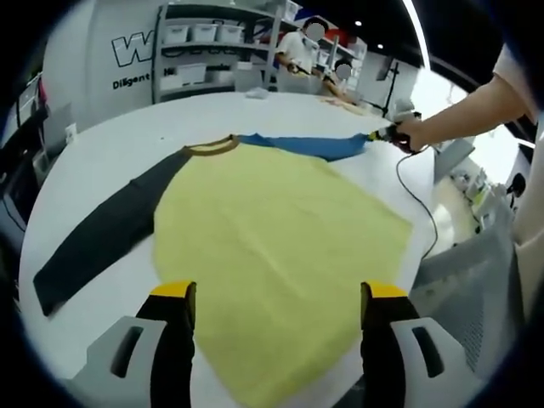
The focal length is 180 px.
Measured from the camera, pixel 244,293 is 16.4 centimetres away.
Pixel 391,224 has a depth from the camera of 27.3 centimetres.
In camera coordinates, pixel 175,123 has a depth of 47.9 centimetres.
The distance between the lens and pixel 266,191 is 28.4 centimetres.
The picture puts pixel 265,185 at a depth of 29.5 centimetres.
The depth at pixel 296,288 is 17.6 centimetres.
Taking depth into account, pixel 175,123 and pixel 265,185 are 42.5 centimetres apart.
